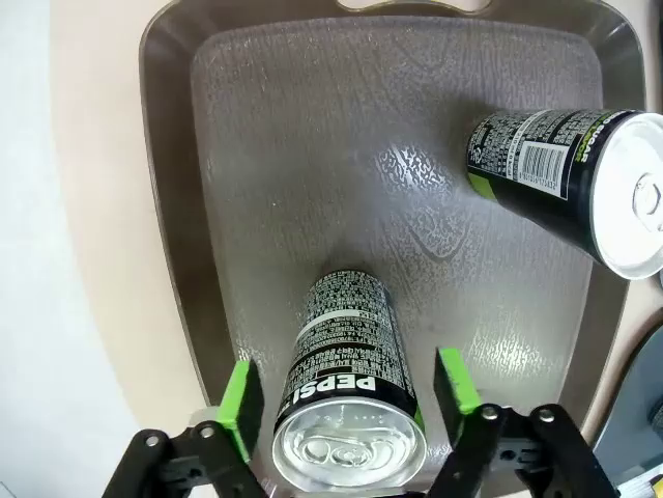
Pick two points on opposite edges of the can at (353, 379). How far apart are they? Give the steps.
Physical size ≈ 4.8 cm
Edges: (285, 385), (409, 375)
Size in the image = √((409 - 285)² + (385 - 375)²) = 124 px
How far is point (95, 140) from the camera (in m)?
0.194
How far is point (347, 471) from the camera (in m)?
0.119
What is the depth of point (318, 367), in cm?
13.7
